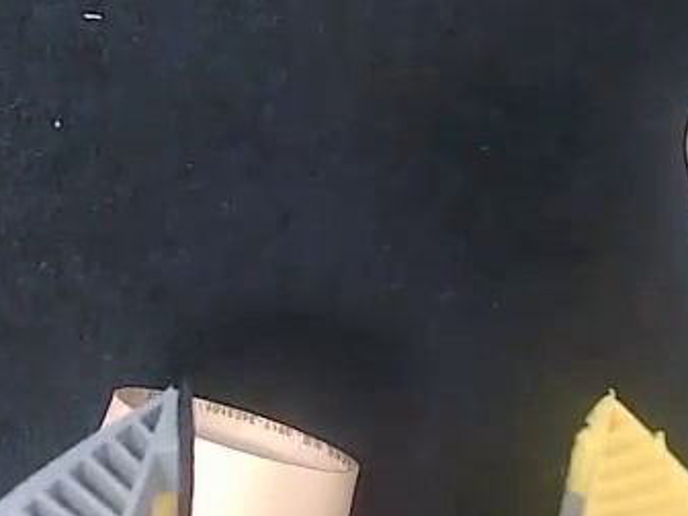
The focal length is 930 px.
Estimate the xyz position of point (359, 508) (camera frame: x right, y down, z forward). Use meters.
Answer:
(0.004, 0.059, 0.218)

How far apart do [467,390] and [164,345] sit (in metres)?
0.071

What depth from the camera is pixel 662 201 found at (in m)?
0.221

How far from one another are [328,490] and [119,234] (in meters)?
0.075

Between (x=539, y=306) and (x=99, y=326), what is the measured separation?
3.98 inches

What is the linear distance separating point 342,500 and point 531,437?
0.062 metres

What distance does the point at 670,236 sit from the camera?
222 mm

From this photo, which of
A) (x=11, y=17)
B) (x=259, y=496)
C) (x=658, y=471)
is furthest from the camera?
(x=11, y=17)

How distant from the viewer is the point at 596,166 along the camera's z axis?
0.716 ft

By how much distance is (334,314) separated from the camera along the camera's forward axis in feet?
0.702

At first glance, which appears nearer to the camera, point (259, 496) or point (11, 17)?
point (259, 496)

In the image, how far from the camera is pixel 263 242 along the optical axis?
0.210 metres

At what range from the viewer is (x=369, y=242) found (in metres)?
0.214

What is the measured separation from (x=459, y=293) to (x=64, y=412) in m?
0.094

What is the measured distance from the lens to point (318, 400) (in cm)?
21.4

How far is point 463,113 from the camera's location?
0.213 m

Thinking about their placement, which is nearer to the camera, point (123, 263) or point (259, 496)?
point (259, 496)

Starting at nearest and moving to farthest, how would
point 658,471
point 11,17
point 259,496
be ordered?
point 658,471 → point 259,496 → point 11,17

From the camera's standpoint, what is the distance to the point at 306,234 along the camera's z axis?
21.2 centimetres

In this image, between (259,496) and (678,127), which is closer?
(259,496)

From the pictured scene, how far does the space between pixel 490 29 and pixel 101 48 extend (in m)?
0.086

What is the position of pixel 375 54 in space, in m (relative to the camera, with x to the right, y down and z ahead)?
(0.007, -0.045, 0.209)

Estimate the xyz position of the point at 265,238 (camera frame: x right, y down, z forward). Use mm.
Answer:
(-18, -4, 210)
